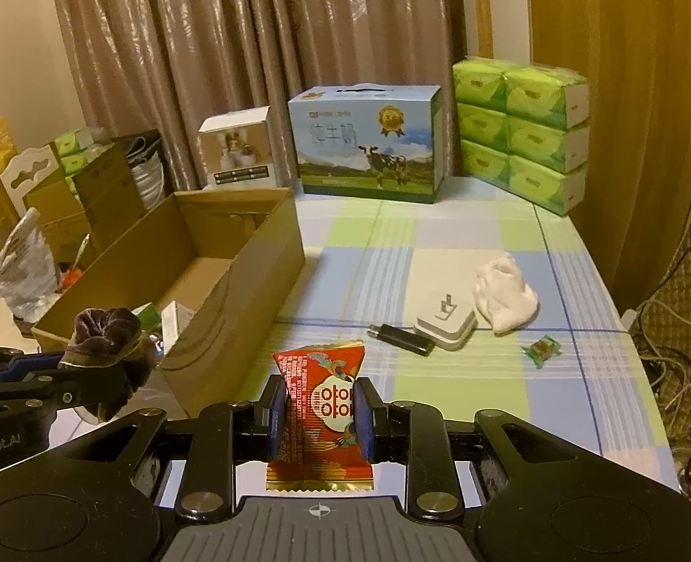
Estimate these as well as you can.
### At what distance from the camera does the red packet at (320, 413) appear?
I'd say 5.3 in.

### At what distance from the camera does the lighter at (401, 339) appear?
I'd say 18.6 in.

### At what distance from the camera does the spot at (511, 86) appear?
I'd say 24.0 in.

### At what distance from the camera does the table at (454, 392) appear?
I'd say 16.2 in.

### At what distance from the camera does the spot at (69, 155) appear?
I'd say 50.2 in.

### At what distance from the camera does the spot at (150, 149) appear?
I'd say 59.3 in.

